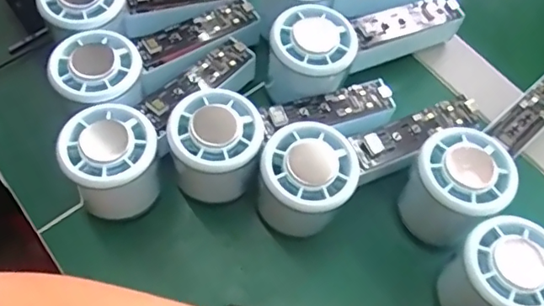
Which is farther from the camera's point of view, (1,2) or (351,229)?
(1,2)

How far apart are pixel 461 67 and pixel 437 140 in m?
0.130

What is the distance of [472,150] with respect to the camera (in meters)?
0.328

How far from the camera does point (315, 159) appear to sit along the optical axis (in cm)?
32.2

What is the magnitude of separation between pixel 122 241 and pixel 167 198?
4.1cm

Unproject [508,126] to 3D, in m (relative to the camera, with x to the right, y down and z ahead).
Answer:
(0.156, -0.017, 0.364)

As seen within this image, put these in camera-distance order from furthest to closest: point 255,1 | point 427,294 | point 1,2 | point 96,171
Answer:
1. point 1,2
2. point 255,1
3. point 427,294
4. point 96,171

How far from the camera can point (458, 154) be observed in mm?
326

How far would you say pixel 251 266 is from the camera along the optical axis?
0.360 meters

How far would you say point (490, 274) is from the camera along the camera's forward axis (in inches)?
11.61

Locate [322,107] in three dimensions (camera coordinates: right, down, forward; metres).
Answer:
(0.033, -0.030, 0.366)

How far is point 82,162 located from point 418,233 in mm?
215

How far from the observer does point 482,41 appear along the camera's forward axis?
4.135 ft

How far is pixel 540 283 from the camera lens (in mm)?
295

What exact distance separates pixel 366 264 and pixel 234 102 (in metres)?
0.139

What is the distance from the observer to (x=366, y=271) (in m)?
0.366

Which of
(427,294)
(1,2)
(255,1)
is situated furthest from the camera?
(1,2)

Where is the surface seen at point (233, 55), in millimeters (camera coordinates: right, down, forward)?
(-27, -70, 394)

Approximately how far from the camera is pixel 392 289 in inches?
14.28

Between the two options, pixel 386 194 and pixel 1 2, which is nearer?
pixel 386 194

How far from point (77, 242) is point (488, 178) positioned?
267 millimetres

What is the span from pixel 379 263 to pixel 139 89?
0.196m

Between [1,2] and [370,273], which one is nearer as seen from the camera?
[370,273]
